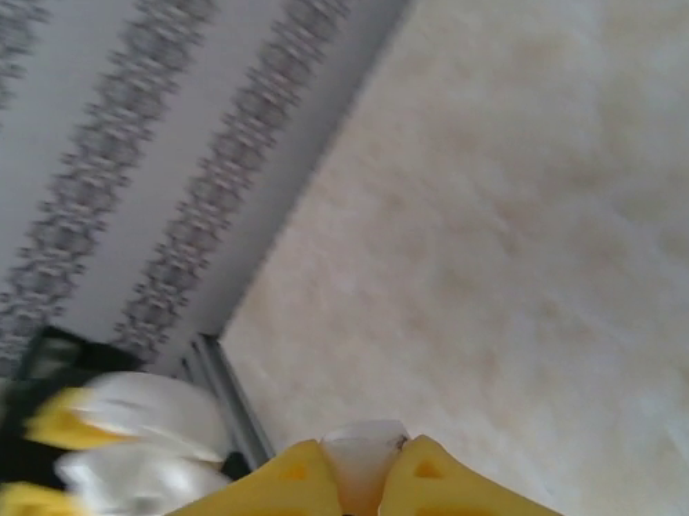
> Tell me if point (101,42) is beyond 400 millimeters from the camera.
yes
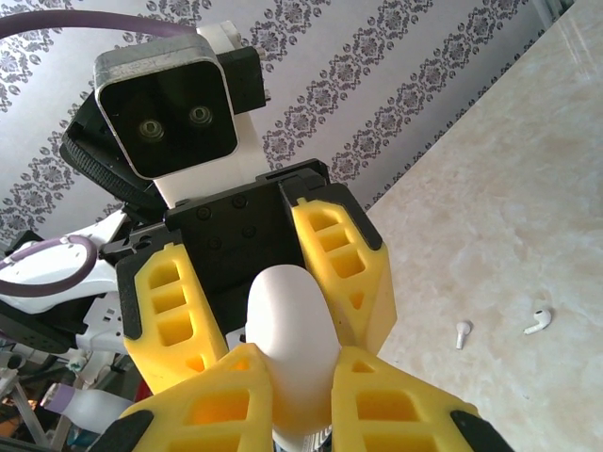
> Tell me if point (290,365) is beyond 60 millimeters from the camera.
yes
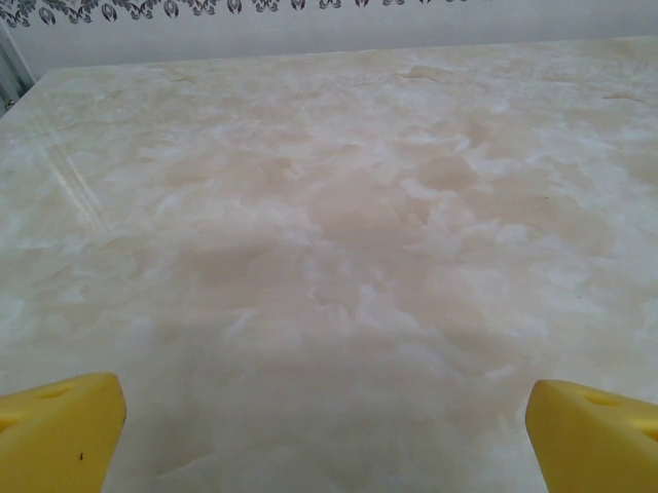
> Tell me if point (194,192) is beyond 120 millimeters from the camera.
yes
